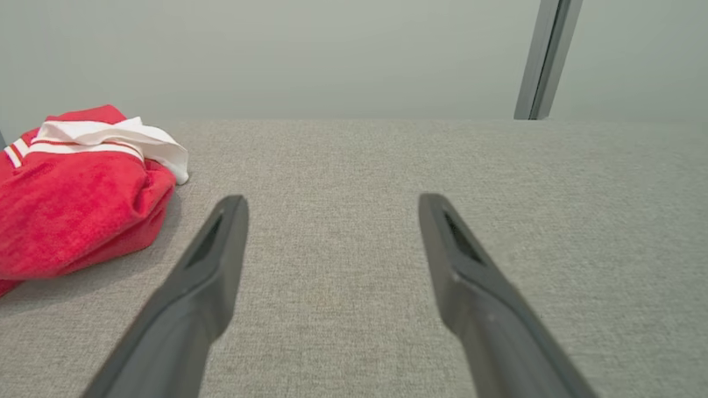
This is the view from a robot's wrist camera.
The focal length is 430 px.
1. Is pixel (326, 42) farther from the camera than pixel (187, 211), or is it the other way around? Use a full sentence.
Comparing pixel (326, 42) with pixel (187, 211), the object at greater depth is pixel (326, 42).
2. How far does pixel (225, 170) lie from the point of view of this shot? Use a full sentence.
Pixel (225, 170) sits 35.1 centimeters from the camera.
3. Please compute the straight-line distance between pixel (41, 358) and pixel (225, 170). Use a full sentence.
Pixel (41, 358) and pixel (225, 170) are 17.7 centimeters apart.
